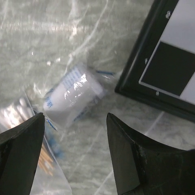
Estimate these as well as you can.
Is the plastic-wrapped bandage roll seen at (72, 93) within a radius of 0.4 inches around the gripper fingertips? Nope.
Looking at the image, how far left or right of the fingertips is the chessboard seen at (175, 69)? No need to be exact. Right 8 centimeters.
